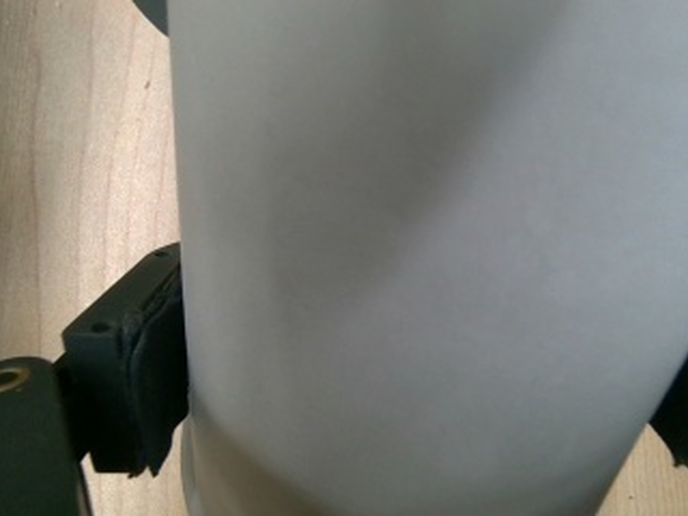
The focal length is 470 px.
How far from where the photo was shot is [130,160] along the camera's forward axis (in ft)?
0.485

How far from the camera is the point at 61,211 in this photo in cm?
14.3

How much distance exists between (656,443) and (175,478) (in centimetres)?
16.7

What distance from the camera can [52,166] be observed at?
14.4 cm

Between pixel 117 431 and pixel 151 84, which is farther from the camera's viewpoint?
pixel 151 84

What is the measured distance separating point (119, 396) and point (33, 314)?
0.337 ft

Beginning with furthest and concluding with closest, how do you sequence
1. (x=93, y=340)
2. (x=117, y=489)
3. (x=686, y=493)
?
(x=686, y=493)
(x=117, y=489)
(x=93, y=340)

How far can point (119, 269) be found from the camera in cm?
14.4

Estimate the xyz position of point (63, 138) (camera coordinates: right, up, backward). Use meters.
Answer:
(-0.087, 0.037, -0.145)

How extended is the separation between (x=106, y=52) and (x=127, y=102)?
0.058 feet

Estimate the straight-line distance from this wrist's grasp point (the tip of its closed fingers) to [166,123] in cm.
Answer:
9.1

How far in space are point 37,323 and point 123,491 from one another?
56 millimetres

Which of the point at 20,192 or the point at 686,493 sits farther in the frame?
the point at 686,493

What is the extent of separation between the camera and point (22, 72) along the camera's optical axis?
0.145 m

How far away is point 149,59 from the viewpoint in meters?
0.152

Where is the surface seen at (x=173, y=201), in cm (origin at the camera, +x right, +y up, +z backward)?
(-5.4, 1.8, -14.9)

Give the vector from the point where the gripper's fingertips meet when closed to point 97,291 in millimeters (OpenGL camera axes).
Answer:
(-86, -8, -31)

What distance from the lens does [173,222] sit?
5.83 inches

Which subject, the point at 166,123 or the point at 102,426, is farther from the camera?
the point at 166,123

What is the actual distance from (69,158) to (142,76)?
0.035 m

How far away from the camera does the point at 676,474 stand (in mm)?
167

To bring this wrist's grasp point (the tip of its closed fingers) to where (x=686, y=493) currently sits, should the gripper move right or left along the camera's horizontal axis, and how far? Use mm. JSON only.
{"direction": "right", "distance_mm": 114}

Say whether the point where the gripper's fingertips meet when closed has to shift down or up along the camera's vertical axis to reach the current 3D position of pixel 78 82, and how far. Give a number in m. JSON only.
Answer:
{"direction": "up", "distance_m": 0.058}

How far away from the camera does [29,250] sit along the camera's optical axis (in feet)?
0.461

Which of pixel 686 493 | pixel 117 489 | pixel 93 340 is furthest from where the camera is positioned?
pixel 686 493

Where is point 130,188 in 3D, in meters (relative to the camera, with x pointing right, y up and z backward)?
(-0.067, 0.022, -0.147)
